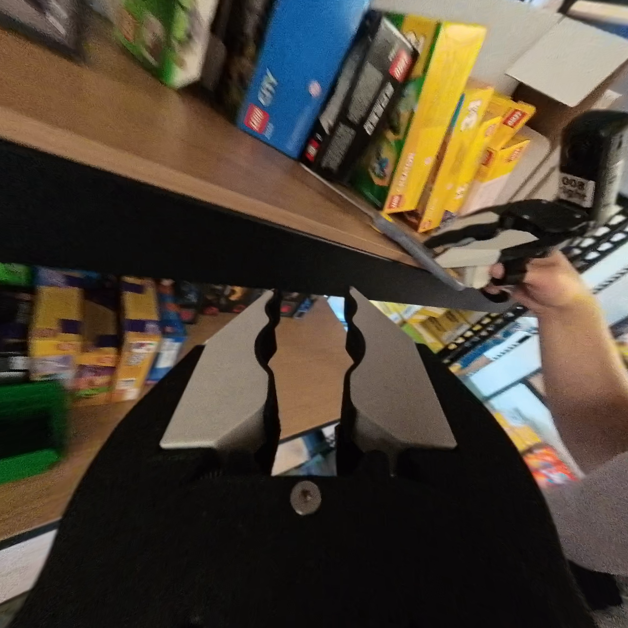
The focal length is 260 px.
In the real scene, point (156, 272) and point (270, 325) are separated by 9.0 cm, point to point.
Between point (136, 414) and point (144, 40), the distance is 32.6 cm.
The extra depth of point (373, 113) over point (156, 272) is 13.9 cm.
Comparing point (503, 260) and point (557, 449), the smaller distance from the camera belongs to point (503, 260).
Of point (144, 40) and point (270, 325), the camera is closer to point (270, 325).
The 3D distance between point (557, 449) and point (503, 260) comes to 294.8 cm.
